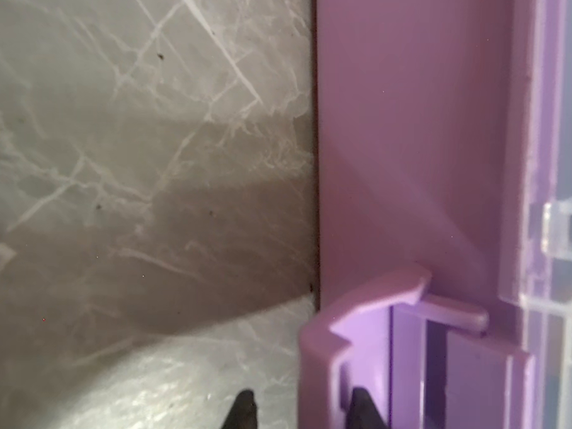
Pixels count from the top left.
How far away from the viewer does the spot at (x=365, y=42) sit?
0.115 meters
the raised purple latch at pixel (x=319, y=357) further than 0.03 meters from cam
Write 1 for yes and 0 for no.
1
Is the spot at (x=208, y=402) in front of the spot at (x=330, y=428), as seen from the camera? Write 1 for yes and 0 for no.
0
